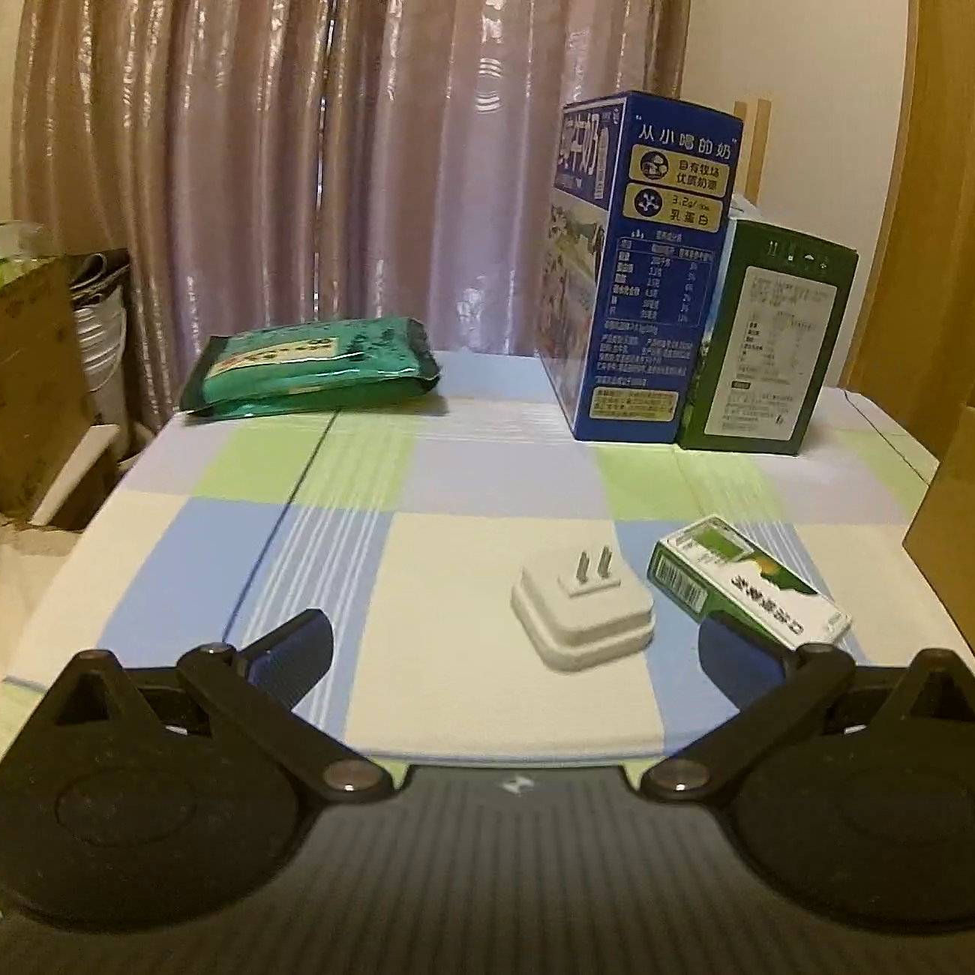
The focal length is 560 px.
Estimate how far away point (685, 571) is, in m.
0.300
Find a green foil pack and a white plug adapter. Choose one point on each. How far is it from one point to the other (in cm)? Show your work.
Green foil pack: pixel (307, 367), depth ≈ 42.9 cm
White plug adapter: pixel (586, 610), depth ≈ 26.5 cm
Difference across the image ≈ 25.7 cm
Depth difference = 42.9 − 26.5 = 16.4 cm
Straight-line distance = √(difference across the image² + depth difference²) = √(25.7² + 16.4²) = 30.5 cm
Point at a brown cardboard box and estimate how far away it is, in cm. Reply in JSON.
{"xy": [53, 397], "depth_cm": 81.0}
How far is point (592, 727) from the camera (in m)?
0.240
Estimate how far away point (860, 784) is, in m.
0.051
